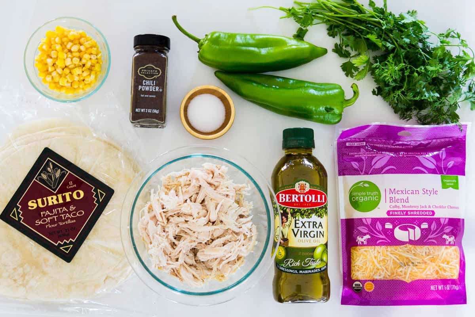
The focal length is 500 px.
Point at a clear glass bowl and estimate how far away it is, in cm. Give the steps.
Location: (259, 219)
Endpoints: (125, 199), (274, 251)
Apparent span = sqrt((274 - 125)^2 + (251 - 199)^2) = 158 px
Actual span ≈ 17.7 cm
Depth = focal length * actual span / apparent span = 500 * 17.7 / 158 = 56.0 cm
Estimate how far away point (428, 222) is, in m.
0.602
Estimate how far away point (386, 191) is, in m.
0.605
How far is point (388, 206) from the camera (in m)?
0.602
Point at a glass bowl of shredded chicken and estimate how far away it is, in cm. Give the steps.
Location: (201, 225)
Endpoints: (178, 300), (222, 149)
Apparent span = sqrt((222 - 178)^2 + (300 - 149)^2) = 157 px
Actual span ≈ 16.9 cm
Depth = focal length * actual span / apparent span = 500 * 16.9 / 157 = 53.8 cm
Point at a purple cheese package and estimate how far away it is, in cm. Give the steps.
Location: (401, 213)
Endpoints: (401, 126), (403, 304)
Apparent span = sqrt((403 - 401)^2 + (304 - 126)^2) = 178 px
Actual span ≈ 21.4 cm
Depth = focal length * actual span / apparent span = 500 * 21.4 / 178 = 60.1 cm
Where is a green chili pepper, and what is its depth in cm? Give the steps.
Location: (252, 50)
Endpoints: (181, 32), (325, 54)
Apparent span = sqrt((325 - 181)^2 + (54 - 32)^2) = 146 px
Actual span ≈ 17.5 cm
Depth = focal length * actual span / apparent span = 500 * 17.5 / 146 = 59.9 cm
